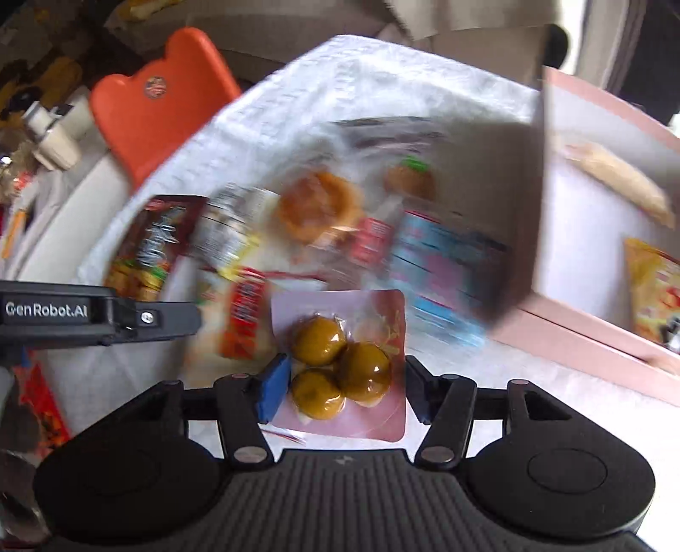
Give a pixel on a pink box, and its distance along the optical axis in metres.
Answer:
(595, 263), 0.169 metres

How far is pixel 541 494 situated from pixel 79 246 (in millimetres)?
958

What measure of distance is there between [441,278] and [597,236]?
13.7cm

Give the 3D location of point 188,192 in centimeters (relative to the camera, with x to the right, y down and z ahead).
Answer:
(-14.0, -8.4, 25.1)

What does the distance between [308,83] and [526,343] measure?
31.1 centimetres

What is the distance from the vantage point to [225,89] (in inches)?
20.87

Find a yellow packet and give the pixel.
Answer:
(655, 297)

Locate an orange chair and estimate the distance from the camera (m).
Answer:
[161, 106], 0.518 m

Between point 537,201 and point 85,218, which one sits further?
point 85,218

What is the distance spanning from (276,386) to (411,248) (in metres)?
0.10

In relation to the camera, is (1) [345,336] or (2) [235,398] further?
(1) [345,336]

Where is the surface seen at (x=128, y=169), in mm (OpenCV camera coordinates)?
(-511, -276, 585)

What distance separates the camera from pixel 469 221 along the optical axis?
7.47 inches

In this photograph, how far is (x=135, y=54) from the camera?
54.28 inches

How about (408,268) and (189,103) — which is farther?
(189,103)

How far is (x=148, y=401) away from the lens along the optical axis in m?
0.07

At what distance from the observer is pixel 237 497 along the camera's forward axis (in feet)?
0.14

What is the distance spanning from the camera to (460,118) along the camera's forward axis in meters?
0.23

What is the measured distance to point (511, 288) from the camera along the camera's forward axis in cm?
15.1

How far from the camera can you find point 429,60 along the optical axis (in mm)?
271
